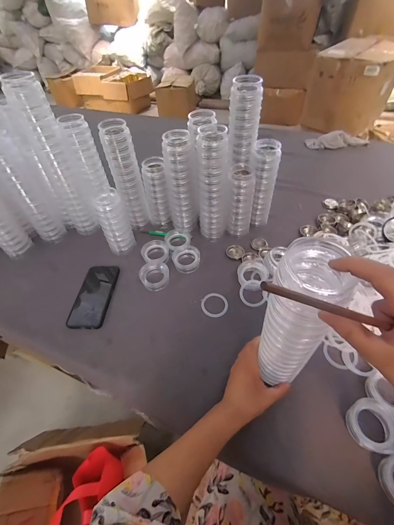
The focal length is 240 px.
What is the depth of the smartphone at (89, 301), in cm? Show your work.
Edge pixels: (103, 266), (82, 329)
True size across the view ~ 15.2 cm
Size in pixels = sqrt((103 - 82)**2 + (329 - 266)**2) = 66 px
Depth = focal length * true size / size in pixels = 240 * 15.2 / 66 = 55.3 cm
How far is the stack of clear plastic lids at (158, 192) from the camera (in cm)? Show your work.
Edge pixels: (151, 156), (161, 228)
True size across the view ~ 19.7 cm
Size in pixels = sqrt((161 - 151)**2 + (228 - 156)**2) = 73 px
Depth = focal length * true size / size in pixels = 240 * 19.7 / 73 = 64.8 cm
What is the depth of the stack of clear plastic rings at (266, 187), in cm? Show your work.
Edge pixels: (269, 138), (257, 227)
True size across the view ~ 23.2 cm
Size in pixels = sqrt((269 - 257)**2 + (227 - 138)**2) = 90 px
Depth = focal length * true size / size in pixels = 240 * 23.2 / 90 = 61.9 cm
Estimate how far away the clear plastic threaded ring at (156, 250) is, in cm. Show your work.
Edge pixels: (140, 251), (169, 251)
True size across the view ~ 7.3 cm
Size in pixels = 169 - 140 = 29 px
Depth = focal length * true size / size in pixels = 240 * 7.3 / 29 = 60.4 cm
